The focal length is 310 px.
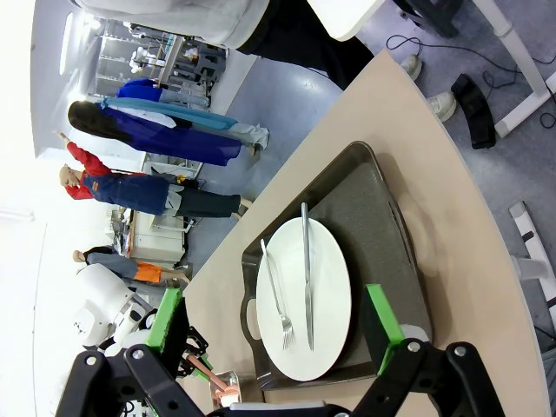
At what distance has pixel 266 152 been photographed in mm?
2644

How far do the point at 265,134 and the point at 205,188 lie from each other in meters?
1.683

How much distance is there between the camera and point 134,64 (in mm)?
3495

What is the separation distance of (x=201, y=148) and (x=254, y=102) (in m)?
0.994

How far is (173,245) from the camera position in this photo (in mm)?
4418

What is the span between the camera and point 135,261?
398.2 cm

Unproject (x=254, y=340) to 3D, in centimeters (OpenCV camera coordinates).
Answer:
(-4.9, 25.7, 60.2)

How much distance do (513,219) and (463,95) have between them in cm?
54.6

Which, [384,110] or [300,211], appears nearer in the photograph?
[384,110]

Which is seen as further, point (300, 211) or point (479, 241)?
point (300, 211)

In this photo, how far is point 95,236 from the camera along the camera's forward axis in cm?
472.4

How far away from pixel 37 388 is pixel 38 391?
0.039m

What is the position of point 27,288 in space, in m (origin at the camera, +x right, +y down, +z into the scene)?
(-3.843, 1.142, 3.584)

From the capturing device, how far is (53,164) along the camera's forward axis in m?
3.929

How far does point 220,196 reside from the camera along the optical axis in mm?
2719

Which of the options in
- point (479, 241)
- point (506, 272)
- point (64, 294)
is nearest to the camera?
point (506, 272)

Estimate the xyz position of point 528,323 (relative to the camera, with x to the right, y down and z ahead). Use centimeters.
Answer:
(22.6, 9.9, 20.5)

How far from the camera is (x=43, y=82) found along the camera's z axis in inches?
111.21

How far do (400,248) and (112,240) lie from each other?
5.445 metres

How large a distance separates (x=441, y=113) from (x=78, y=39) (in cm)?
413.0

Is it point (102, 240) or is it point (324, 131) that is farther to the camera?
point (102, 240)

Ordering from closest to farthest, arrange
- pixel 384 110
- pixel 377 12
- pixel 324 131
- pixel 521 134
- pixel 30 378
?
1. pixel 384 110
2. pixel 324 131
3. pixel 521 134
4. pixel 377 12
5. pixel 30 378

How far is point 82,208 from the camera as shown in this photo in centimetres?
484.5
